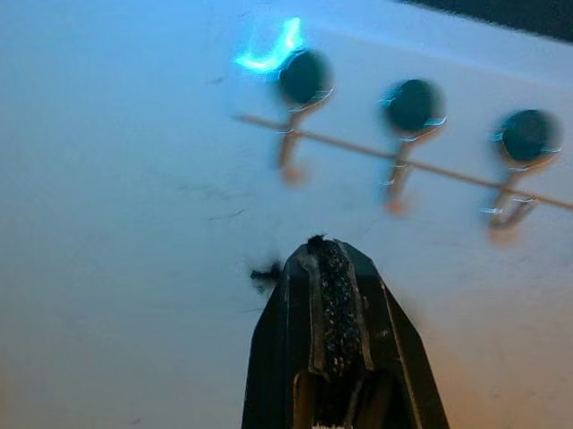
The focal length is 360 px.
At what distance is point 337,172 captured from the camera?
6.83 inches

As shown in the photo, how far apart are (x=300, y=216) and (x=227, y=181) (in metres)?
0.04

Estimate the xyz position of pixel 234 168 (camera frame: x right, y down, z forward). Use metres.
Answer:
(-0.026, -0.021, 0.179)

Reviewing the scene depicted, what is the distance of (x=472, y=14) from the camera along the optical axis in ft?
0.53

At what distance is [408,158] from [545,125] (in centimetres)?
6.3

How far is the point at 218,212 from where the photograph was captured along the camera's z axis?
184 millimetres

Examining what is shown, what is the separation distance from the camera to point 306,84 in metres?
0.17

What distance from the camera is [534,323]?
0.592 feet

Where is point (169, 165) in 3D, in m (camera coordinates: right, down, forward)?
(-0.059, -0.022, 0.181)

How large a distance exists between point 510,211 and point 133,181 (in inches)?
7.33

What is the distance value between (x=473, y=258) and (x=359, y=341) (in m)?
0.13

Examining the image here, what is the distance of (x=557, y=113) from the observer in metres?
0.17

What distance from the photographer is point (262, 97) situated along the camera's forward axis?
0.17 metres

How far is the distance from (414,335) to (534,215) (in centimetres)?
13.8

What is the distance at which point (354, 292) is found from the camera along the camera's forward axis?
0.08m

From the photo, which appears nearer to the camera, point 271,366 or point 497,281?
point 271,366

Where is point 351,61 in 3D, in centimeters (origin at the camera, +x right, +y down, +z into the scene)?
(2.9, -6.8, 16.4)

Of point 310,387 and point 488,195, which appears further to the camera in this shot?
point 488,195

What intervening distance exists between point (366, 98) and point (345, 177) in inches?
1.47

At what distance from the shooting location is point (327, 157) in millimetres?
173

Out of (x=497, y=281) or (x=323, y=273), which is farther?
(x=497, y=281)
